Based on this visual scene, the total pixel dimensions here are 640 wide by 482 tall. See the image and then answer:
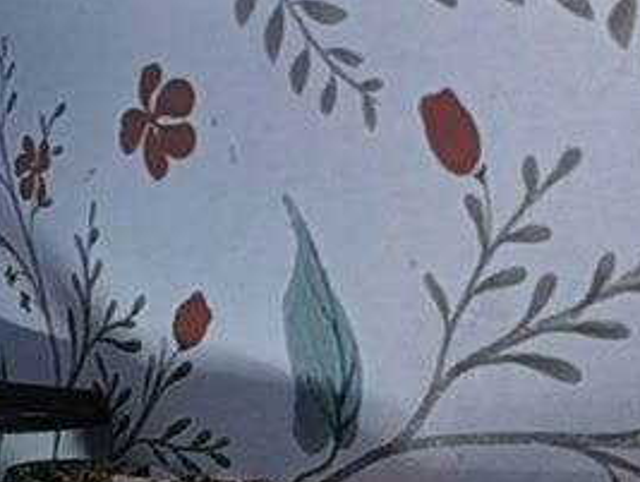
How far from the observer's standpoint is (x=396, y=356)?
0.306 feet

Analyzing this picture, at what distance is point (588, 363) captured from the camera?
3.09 inches

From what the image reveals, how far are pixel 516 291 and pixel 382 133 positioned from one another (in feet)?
0.08

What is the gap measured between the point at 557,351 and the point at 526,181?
0.057 ft

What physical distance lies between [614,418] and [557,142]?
0.03 meters

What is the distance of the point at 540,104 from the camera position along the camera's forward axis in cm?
7.9

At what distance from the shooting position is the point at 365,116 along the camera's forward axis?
0.305ft

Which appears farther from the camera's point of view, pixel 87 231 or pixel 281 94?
pixel 87 231

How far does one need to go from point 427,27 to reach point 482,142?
14 millimetres

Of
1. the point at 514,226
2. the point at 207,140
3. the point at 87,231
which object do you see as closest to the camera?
the point at 514,226

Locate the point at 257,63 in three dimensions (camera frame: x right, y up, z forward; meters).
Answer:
(-0.008, 0.023, 0.102)

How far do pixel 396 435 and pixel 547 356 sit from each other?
22 mm

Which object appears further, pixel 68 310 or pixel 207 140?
pixel 68 310

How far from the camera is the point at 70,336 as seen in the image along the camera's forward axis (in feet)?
0.45

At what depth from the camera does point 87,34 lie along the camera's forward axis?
124mm

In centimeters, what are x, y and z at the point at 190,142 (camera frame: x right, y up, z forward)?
(-1.8, 1.4, 11.2)

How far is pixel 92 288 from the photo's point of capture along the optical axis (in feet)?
0.43

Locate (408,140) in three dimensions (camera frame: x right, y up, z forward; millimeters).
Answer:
(10, 11, 90)

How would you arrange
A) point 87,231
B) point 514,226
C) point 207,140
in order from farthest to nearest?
point 87,231, point 207,140, point 514,226

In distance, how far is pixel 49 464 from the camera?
110 millimetres

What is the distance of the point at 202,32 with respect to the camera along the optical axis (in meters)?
0.11

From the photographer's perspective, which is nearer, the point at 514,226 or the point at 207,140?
the point at 514,226

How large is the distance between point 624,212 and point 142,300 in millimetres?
74
